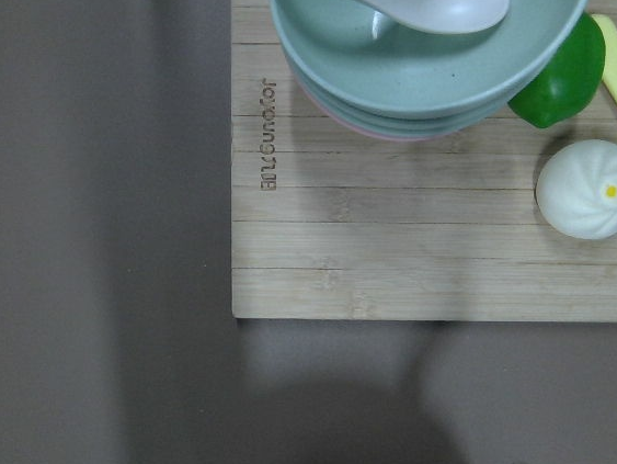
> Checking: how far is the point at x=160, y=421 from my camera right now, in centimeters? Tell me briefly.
The point at x=160, y=421 appears at a camera distance of 35.7 cm.
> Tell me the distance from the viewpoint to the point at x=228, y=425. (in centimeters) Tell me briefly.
Seen from the camera, the point at x=228, y=425 lies at a depth of 35.5 cm.
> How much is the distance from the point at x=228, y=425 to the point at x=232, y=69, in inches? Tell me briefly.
The estimated distance from the point at x=232, y=69 to the point at x=228, y=425 is 9.4 in.
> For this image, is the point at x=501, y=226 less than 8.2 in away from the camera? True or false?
False
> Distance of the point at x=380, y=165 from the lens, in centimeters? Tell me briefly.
The distance from the camera to the point at x=380, y=165 is 32.2 cm.
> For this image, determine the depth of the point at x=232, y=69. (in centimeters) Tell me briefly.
In this image, the depth of the point at x=232, y=69 is roughly 32.1 cm.
